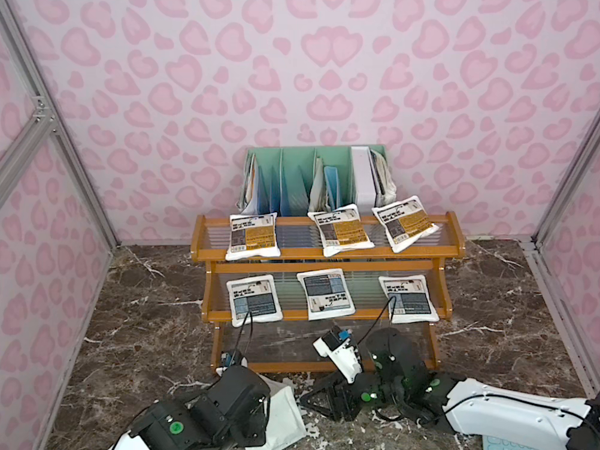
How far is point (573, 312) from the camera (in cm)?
113.5
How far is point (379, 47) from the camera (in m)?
0.903
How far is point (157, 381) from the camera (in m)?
0.975
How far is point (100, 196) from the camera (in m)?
1.159
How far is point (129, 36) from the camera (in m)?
0.875
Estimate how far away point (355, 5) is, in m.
0.842
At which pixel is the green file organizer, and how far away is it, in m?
(292, 180), 1.106 m
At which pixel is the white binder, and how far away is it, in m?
(361, 160), 1.038 m
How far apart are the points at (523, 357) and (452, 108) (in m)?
0.577
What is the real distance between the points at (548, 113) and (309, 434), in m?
0.867
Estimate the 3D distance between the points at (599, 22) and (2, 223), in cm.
119.8
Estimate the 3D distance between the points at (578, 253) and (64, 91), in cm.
125.2
